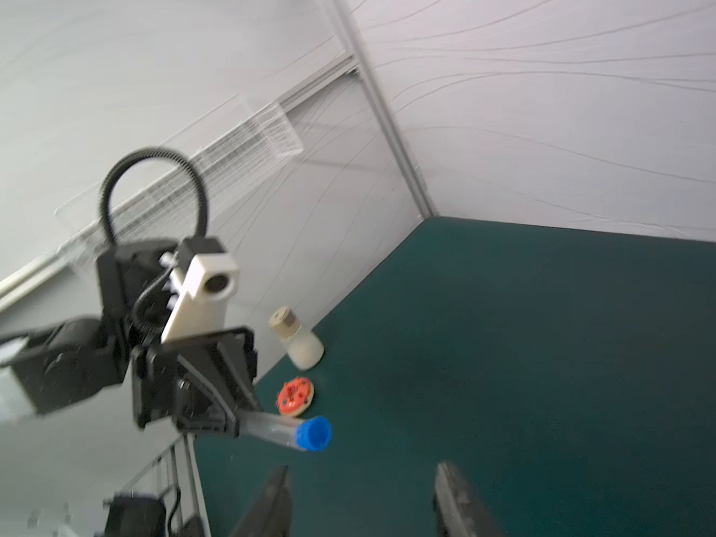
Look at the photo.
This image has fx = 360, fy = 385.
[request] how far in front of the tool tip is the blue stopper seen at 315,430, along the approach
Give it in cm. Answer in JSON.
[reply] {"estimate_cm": 8.6}
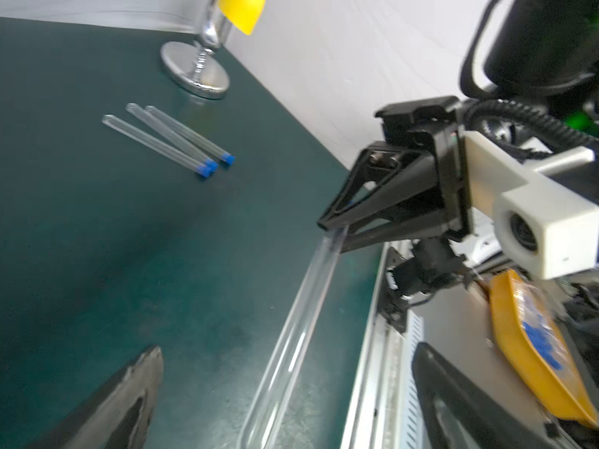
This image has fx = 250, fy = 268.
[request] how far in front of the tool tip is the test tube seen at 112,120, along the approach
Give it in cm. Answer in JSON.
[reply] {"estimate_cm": 33.5}
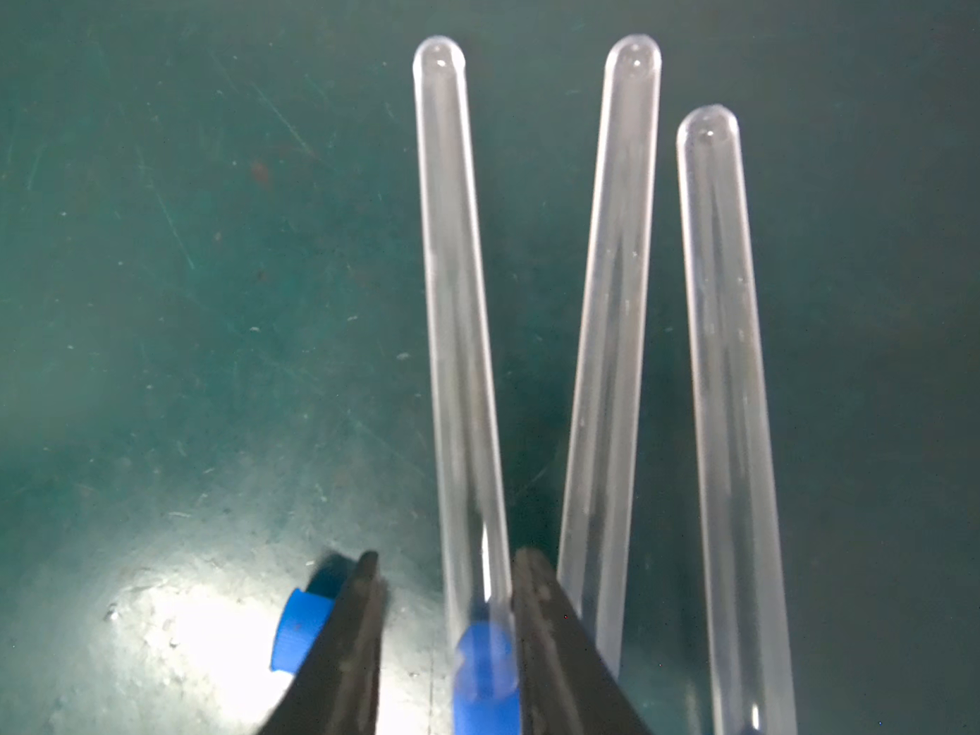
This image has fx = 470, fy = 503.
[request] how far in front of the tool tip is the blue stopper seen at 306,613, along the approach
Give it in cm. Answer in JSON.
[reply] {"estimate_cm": 0.9}
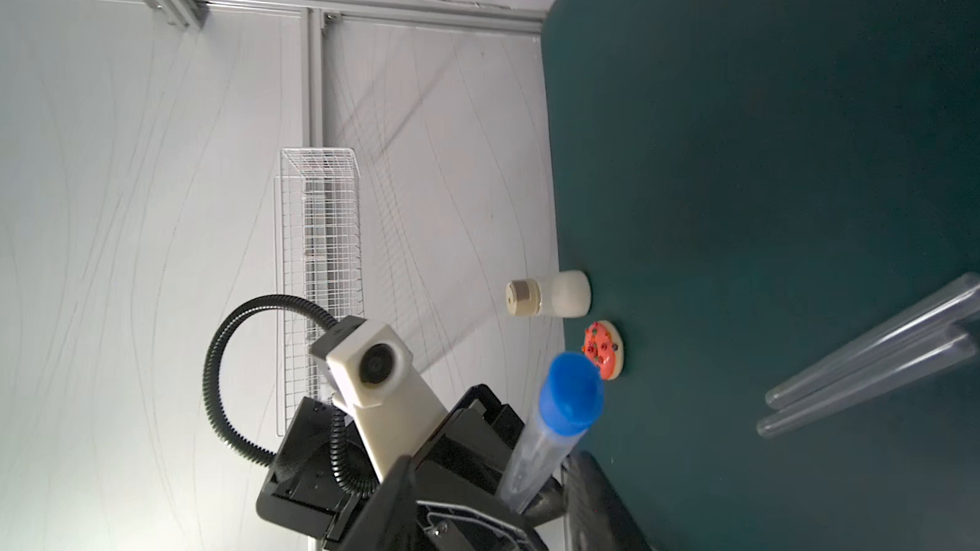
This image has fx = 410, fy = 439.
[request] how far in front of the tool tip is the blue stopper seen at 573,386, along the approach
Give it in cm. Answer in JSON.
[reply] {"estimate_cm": 0.6}
